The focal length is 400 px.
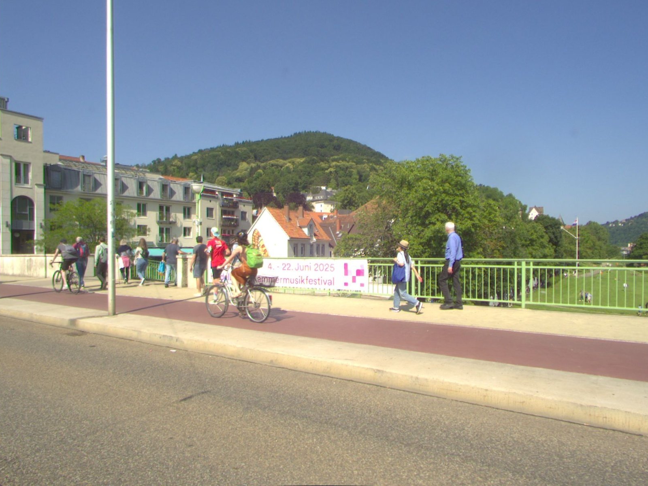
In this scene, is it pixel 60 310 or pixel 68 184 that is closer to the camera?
pixel 60 310

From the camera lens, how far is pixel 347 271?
35.4 ft

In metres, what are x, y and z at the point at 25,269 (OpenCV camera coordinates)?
(-15.20, 1.28, 20.17)

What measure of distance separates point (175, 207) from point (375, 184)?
30.3 metres

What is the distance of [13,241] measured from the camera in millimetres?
38980

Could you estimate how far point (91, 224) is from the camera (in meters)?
38.8

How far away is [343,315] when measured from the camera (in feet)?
26.6

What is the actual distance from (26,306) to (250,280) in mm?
6468

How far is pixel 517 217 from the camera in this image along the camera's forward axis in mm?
50838

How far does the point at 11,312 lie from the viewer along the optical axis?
9.61 metres

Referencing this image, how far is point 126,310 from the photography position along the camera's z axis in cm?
905

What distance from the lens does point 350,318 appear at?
7.68 metres

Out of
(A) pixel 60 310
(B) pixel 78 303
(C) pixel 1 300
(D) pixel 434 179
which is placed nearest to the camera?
(A) pixel 60 310

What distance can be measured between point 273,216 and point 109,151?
43.4 meters

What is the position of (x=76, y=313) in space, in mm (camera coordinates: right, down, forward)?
(-5452, 1489, 8705)

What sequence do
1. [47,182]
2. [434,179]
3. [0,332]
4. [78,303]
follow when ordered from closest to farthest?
[0,332], [78,303], [434,179], [47,182]

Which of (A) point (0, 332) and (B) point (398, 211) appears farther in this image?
(B) point (398, 211)

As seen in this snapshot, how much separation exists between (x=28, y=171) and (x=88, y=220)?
1028cm

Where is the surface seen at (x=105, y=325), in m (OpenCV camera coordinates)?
(-4.16, 1.51, 7.52)

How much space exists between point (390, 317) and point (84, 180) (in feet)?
157

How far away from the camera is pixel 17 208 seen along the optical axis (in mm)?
39679

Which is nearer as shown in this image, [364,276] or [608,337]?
[608,337]

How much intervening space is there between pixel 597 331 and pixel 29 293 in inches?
588
